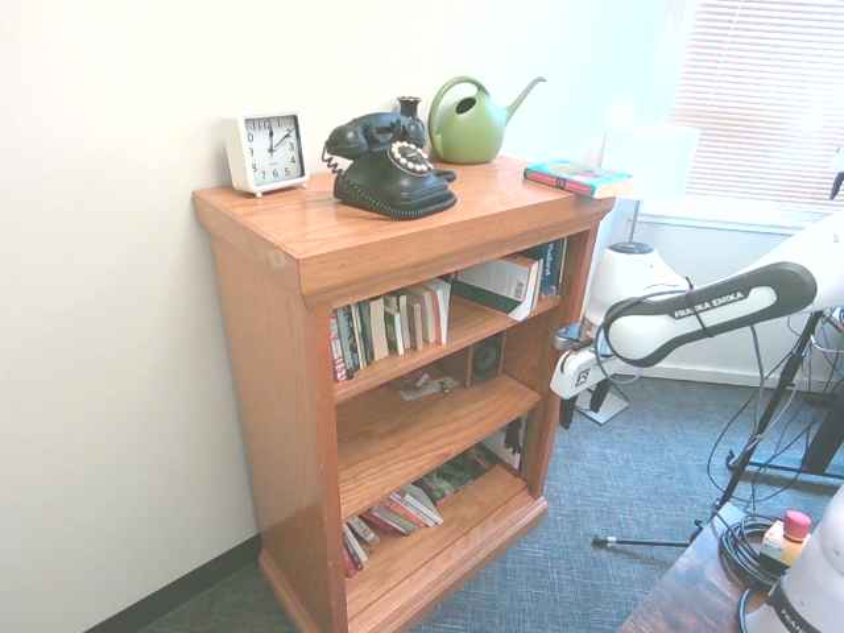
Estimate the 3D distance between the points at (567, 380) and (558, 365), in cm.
2.8
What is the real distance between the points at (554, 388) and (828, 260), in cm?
41.6
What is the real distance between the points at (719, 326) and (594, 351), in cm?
24.4
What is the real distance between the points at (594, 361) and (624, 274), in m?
0.162
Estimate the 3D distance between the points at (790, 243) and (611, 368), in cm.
37.4
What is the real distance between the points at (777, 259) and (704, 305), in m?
0.091
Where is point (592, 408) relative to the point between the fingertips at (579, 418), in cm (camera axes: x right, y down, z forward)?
3.1, -1.6, 2.0
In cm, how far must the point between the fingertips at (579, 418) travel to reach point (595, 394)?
5.4
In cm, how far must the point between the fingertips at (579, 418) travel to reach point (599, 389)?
6.5
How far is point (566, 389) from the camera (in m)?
0.864
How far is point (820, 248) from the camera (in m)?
0.590
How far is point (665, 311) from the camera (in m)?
0.685
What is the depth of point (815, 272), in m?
0.589
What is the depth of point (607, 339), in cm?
75.0
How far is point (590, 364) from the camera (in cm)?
88.1
